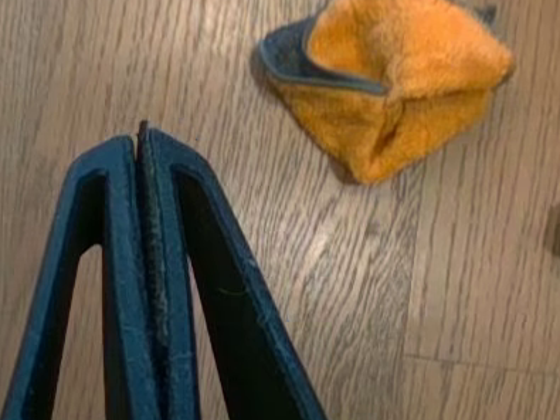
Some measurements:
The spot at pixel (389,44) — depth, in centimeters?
I'd say 56.1 cm.
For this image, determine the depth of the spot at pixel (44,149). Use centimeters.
Somewhere near 56.4 cm.
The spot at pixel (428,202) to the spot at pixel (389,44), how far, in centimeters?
11.1 cm
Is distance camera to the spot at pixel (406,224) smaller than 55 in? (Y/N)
Y
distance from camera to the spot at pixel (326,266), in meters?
The camera is 0.598 m from the spot at pixel (326,266).
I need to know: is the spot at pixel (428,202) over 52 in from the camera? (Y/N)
N
